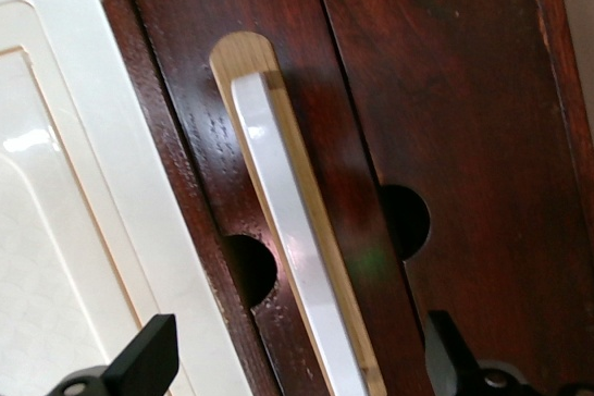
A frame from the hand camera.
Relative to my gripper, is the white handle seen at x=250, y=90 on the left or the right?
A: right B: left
B

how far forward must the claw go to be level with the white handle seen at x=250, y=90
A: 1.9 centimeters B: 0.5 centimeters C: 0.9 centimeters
A

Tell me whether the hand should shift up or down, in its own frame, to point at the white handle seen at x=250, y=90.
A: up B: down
A

